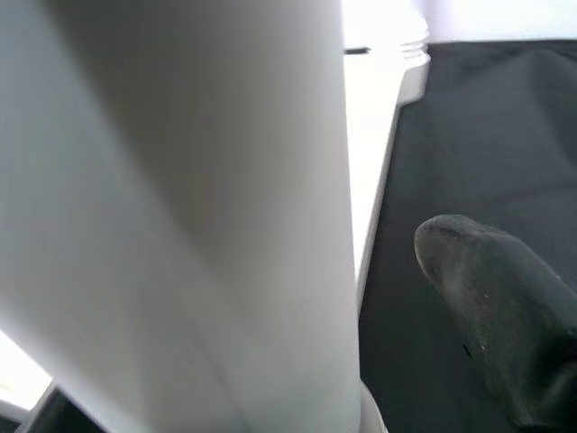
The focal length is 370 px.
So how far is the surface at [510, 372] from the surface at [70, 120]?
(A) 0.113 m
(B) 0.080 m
B
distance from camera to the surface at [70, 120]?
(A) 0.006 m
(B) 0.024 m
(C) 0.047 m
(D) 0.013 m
C
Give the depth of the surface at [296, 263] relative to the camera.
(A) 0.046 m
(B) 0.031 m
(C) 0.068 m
C
